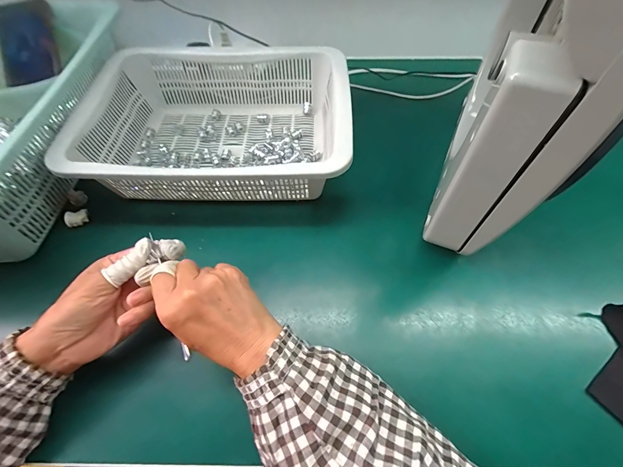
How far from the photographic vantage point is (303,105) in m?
0.467

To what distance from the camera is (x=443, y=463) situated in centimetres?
21.6

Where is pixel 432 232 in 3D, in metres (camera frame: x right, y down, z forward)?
(0.128, -0.001, 0.311)

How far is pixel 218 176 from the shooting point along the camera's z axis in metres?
0.302

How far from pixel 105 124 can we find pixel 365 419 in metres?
0.455

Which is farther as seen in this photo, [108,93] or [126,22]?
[126,22]

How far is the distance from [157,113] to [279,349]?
430 mm

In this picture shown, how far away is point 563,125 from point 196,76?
0.460 m

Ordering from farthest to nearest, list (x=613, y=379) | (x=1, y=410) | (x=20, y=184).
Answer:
(x=20, y=184) > (x=613, y=379) > (x=1, y=410)

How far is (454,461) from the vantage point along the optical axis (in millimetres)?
220

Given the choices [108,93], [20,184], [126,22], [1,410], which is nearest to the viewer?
[1,410]

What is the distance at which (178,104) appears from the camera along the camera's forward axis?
1.569ft

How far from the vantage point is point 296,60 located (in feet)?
1.415

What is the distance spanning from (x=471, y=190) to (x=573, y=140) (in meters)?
0.073

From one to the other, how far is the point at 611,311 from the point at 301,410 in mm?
330

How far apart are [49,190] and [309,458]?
1.316 feet

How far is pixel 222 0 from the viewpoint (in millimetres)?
647

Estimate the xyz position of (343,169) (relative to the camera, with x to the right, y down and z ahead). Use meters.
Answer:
(0.033, -0.065, 0.303)

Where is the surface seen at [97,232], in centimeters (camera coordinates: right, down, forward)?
(-28.5, -0.1, 39.2)

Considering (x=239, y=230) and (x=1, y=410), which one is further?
(x=239, y=230)

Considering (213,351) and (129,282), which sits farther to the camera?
(129,282)

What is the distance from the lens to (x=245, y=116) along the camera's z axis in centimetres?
47.7

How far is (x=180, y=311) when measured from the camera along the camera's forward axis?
0.217 m
